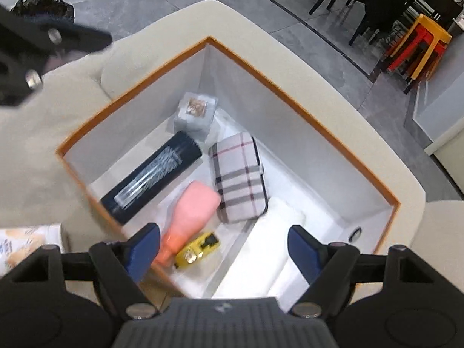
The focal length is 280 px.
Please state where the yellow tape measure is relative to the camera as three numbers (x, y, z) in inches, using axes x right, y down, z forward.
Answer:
-1.1, 3.4, 10.7
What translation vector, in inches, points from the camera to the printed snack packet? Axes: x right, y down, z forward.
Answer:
-8.7, 3.5, 9.3
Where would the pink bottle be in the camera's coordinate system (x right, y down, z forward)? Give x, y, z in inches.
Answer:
-1.4, 2.1, 11.5
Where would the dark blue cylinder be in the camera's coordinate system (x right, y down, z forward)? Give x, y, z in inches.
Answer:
-3.2, 0.7, 12.2
